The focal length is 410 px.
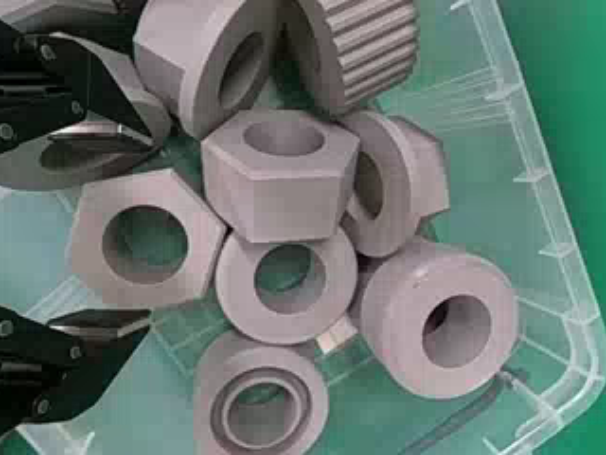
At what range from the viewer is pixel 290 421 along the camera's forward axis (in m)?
0.30

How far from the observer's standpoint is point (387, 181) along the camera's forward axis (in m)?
0.25

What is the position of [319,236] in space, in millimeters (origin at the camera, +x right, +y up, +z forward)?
(10, -5, 254)

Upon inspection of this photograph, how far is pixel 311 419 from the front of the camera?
0.30 m

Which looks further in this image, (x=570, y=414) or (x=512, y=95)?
(x=570, y=414)

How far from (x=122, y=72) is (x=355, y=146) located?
0.14m

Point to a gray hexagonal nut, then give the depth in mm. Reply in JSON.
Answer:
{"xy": [91, 247], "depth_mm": 248}

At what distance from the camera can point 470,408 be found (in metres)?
0.27

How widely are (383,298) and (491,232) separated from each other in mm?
87

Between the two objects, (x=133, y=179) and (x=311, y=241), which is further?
(x=311, y=241)

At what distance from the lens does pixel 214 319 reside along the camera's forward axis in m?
0.33

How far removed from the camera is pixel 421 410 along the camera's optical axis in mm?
292

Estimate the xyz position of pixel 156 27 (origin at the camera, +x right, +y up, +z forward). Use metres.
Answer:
(-0.076, 0.104, 0.215)

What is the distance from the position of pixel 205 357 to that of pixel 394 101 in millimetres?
235

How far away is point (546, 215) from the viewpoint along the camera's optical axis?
0.22 m

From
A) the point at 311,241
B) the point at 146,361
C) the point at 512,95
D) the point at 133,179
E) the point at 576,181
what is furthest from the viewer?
the point at 576,181

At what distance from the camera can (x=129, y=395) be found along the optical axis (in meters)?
0.26

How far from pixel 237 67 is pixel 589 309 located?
0.27 m
